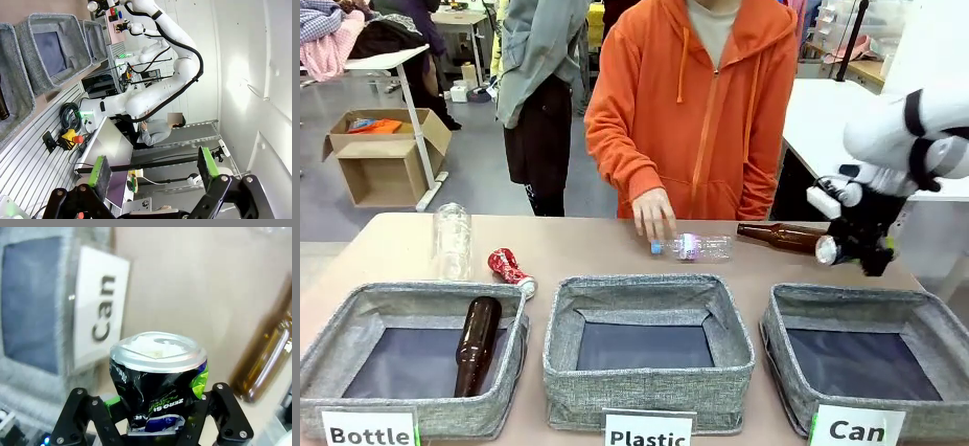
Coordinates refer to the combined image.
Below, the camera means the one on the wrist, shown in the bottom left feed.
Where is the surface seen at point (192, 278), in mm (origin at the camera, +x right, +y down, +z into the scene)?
(53, -71, 178)

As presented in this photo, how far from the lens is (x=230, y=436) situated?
0.067m

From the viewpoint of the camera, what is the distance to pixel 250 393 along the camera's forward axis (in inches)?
6.75

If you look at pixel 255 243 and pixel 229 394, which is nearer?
pixel 229 394

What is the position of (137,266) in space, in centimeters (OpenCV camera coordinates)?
(-1.1, -8.5, 17.9)

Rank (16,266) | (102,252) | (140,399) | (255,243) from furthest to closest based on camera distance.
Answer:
(16,266) → (255,243) → (102,252) → (140,399)

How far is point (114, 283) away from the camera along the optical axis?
0.525 feet

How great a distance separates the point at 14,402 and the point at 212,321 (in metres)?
0.311

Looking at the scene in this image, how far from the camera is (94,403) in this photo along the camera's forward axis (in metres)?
0.102

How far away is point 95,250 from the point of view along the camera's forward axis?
12.1cm

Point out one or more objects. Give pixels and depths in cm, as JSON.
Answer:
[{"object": "dented dark can", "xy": [157, 381], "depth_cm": 8.7}]

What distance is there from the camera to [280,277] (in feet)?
0.530

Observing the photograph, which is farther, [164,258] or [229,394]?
[164,258]

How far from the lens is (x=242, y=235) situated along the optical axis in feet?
0.499

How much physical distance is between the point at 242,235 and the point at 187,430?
217 millimetres

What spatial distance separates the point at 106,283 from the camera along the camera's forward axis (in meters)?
0.148

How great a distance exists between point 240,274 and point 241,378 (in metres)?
0.134

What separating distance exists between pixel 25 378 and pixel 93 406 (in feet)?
0.725
